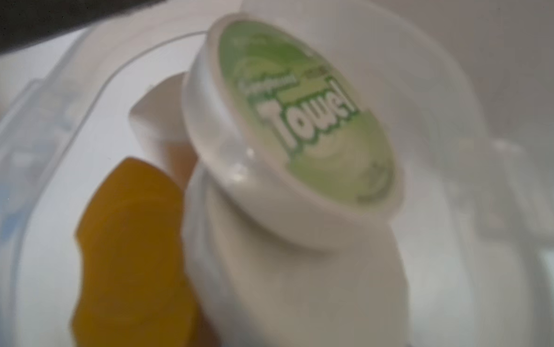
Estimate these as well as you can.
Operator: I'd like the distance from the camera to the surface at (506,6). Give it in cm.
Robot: About 12.5 cm.
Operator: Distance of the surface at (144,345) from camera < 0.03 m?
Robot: no
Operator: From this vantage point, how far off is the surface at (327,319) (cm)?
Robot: 6.6 cm.
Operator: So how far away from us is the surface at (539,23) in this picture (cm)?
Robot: Its depth is about 12.4 cm.
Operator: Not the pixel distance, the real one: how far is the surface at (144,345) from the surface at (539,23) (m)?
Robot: My estimate is 0.162 m.
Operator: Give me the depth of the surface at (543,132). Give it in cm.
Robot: Roughly 13.5 cm from the viewpoint.
